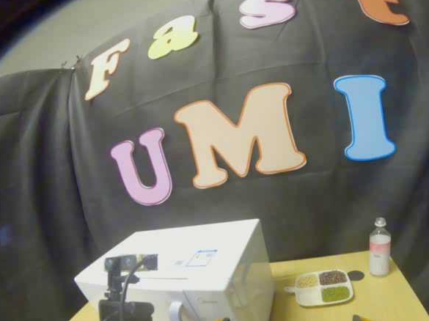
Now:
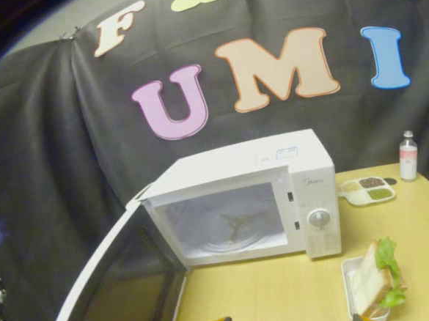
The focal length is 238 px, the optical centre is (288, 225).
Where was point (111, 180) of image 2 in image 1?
[92, 230]
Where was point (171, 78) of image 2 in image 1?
[140, 140]
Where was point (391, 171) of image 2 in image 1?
[362, 262]
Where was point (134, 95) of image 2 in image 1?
[112, 152]
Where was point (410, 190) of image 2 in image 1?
[376, 288]
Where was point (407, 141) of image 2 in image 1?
[378, 230]
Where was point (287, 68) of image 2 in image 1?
[246, 138]
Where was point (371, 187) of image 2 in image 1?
[329, 284]
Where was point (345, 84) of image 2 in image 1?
[312, 157]
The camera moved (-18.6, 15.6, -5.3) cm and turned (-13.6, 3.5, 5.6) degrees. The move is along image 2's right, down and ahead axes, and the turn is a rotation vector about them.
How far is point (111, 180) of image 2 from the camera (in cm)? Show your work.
Same point in image 1: (92, 230)
Lens distortion: too large to triangulate
Estimated depth ≈ 83.8 cm
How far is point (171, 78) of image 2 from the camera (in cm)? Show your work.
Same point in image 1: (140, 140)
Lens distortion: too large to triangulate
Estimated depth ≈ 59.0 cm
